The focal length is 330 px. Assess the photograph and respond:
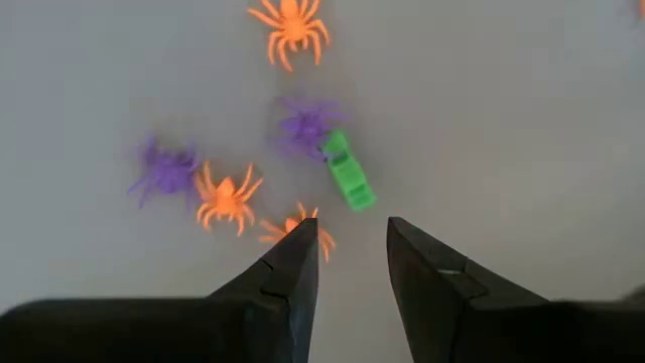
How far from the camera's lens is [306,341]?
77 mm

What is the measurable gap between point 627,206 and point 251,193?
0.649 ft

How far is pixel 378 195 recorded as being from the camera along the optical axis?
0.507 feet

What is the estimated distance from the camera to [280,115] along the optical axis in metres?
0.14

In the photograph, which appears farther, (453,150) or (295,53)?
(453,150)

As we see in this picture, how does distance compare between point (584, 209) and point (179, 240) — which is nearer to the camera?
point (179, 240)

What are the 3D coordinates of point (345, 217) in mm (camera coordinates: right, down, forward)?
(11, 17, 156)

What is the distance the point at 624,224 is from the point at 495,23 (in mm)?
133

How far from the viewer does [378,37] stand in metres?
0.14

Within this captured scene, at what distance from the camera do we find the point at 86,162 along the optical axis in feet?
0.44

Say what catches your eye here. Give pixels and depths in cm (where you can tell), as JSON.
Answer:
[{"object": "purple spider", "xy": [305, 127], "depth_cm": 14.1}, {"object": "orange spider", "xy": [291, 224]}]

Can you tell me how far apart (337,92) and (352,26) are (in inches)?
1.05

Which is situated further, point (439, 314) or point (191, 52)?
point (191, 52)

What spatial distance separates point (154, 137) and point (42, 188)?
0.168 feet

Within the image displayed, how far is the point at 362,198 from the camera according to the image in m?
0.15

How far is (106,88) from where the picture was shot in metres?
0.13

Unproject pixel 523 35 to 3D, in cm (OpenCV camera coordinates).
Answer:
(9.0, -6.4, 14.3)

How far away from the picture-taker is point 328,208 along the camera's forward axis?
153 mm
